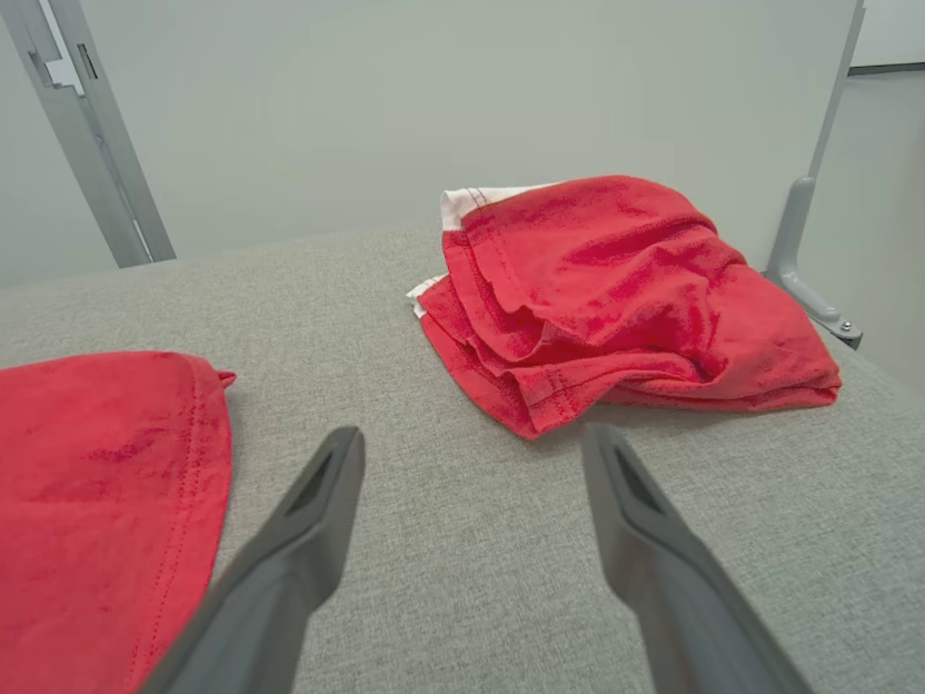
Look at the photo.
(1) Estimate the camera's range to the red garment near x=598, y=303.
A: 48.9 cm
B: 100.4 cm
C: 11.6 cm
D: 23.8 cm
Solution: D
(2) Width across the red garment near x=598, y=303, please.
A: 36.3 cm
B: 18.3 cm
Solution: B
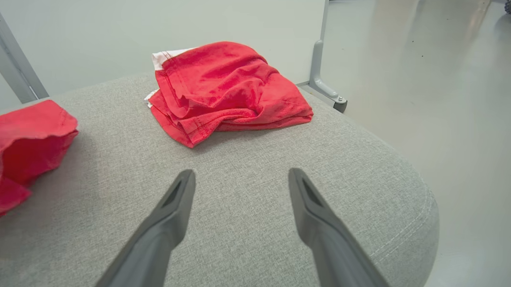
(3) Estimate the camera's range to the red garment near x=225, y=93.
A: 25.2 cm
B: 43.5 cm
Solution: A
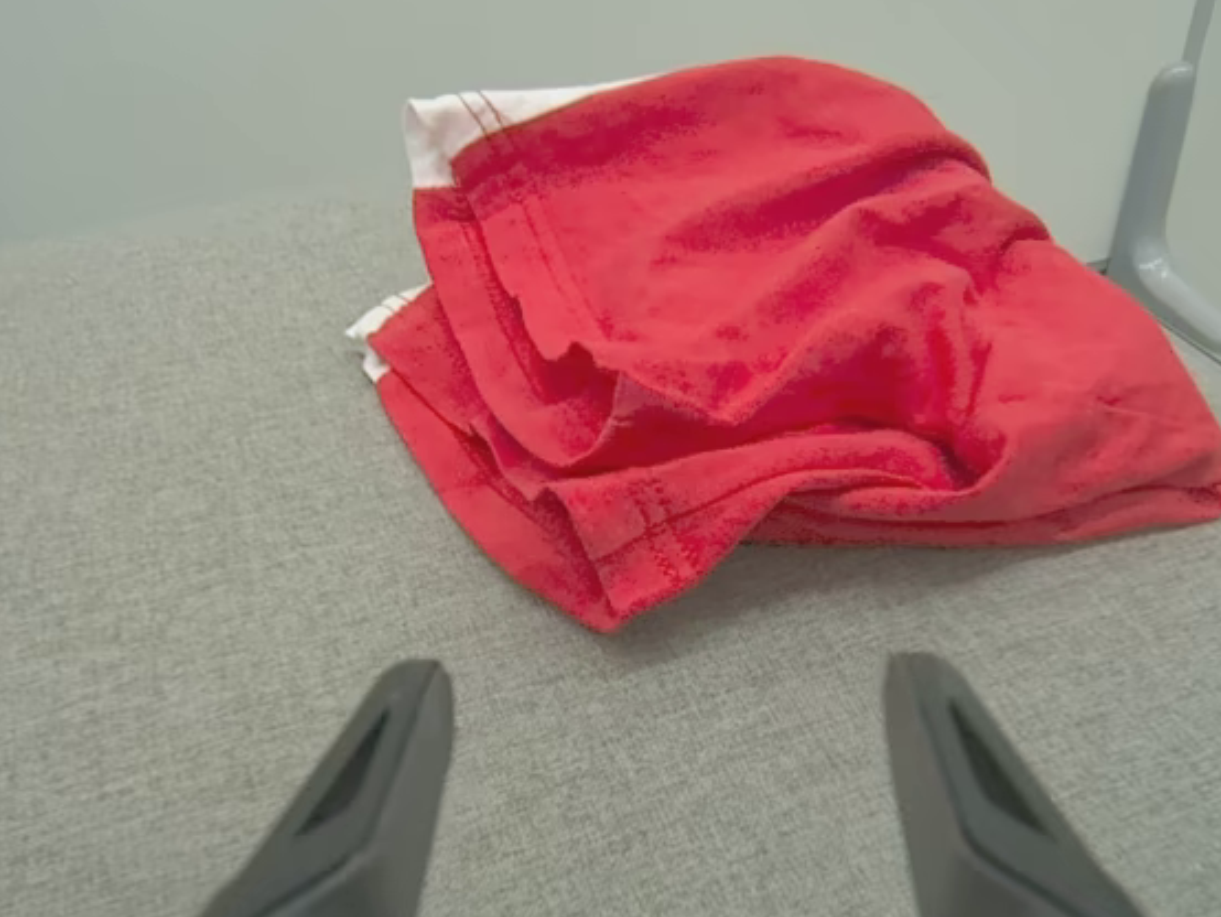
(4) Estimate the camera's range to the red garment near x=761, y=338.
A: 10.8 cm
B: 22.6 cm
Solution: B
